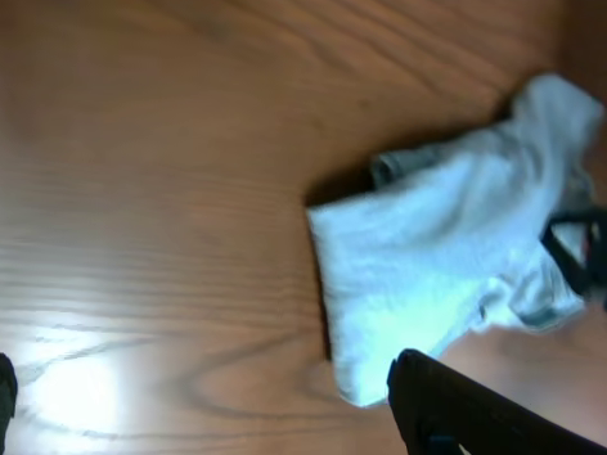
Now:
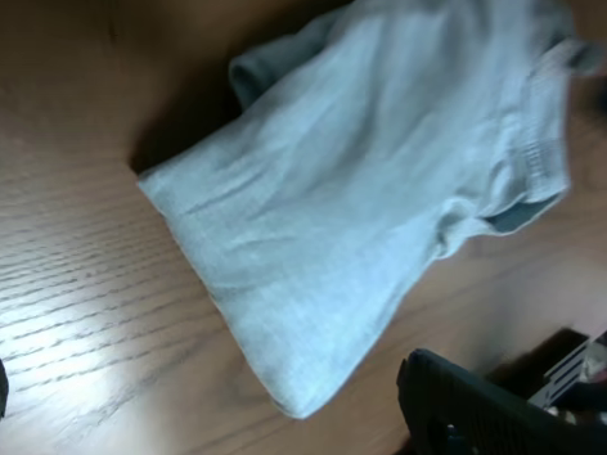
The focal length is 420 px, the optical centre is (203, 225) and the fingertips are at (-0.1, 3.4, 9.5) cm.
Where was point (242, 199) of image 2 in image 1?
[371, 237]
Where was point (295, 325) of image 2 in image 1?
[381, 330]
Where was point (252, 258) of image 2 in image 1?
[368, 275]
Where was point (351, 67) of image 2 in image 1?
[452, 178]
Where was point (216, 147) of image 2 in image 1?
[364, 201]
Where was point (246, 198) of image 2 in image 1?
[374, 237]
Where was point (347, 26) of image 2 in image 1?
[451, 154]
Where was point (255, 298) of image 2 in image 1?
[362, 302]
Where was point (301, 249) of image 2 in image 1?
[399, 277]
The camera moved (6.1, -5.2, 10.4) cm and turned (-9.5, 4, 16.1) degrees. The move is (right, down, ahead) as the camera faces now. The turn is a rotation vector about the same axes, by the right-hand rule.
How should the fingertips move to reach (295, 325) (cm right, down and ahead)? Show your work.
In image 1: (381, 330)
Lens distortion: small
Without the rotation = (381, 330) rotated by (9.5, -4, -16.1) degrees = (356, 211)
Shift in y = 211 - 325 = -114 px
Pixels from centre = 211 - 225 = -14 px
Depth = (focal length * move down - pixels from centre * move ahead) / shift = (420 * (-5.2) - (-14) * 10.4) / (-114) = (-2184 - (-145.6)) / (-114) = -2038.4 / (-114) = 17.9 cm
Right of the camera = (x - centre x) * depth / focal length = (295 - 203) * 17.9 / 420 = 3.9 cm
Down from the camera = (y - centre y) * depth / focal length = (325 - 225) * 17.9 / 420 = 4.3 cm
Offset = (right, down, depth) - fingertips = (3.9, 4.3, 17.9) - (-0.1, 3.4, 9.5) = (4.0, 0.9, 8.4) cm
Would closing now pinch that exact spot? no
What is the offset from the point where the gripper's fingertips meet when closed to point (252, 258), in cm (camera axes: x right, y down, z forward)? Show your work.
In image 1: (368, 275)
Lens distortion: small
Without the rotation = (368, 275) rotated by (9.5, -4, -16.1) degrees = (333, 163)
Shift in y = 163 - 258 = -95 px
Pixels from centre = 163 - 225 = -62 px
Depth = (focal length * move down - pixels from centre * move ahead) / shift = (420 * (-5.2) - (-62) * 10.4) / (-95) = (-2184 - (-644.8)) / (-95) = -1539.2 / (-95) = 16.2 cm
Right of the camera = (x - centre x) * depth / focal length = (252 - 203) * 16.2 / 420 = 1.9 cm
Down from the camera = (y - centre y) * depth / focal length = (258 - 225) * 16.2 / 420 = 1.3 cm
Offset = (right, down, depth) - fingertips = (1.9, 1.3, 16.2) - (-0.1, 3.4, 9.5) = (2.0, -2.1, 6.7) cm
Would closing now pinch that exact spot? no
